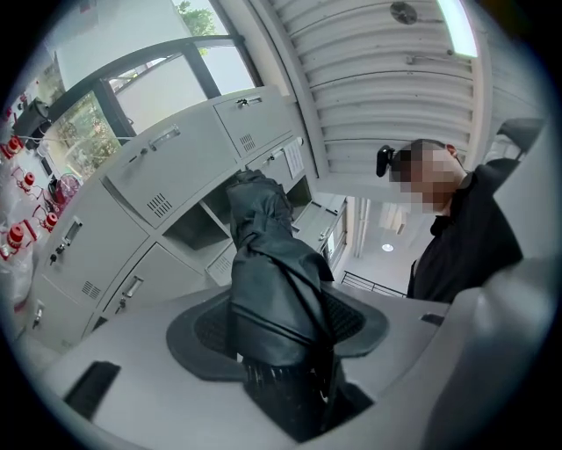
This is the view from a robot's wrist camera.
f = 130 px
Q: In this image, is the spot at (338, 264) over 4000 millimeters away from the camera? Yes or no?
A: yes
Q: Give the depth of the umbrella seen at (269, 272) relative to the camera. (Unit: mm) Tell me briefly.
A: Roughly 84 millimeters.
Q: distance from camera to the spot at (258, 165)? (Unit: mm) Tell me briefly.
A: Looks like 620 millimeters.
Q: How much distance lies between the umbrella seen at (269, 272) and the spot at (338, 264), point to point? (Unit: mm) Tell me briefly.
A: Around 6209 millimeters, point to point.
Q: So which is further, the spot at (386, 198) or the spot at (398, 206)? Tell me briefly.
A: The spot at (398, 206), it's more distant.
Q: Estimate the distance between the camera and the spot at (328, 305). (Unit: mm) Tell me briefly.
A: Depth: 74 millimeters.
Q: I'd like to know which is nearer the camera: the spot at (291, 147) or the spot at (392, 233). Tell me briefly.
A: The nearer one is the spot at (291, 147).
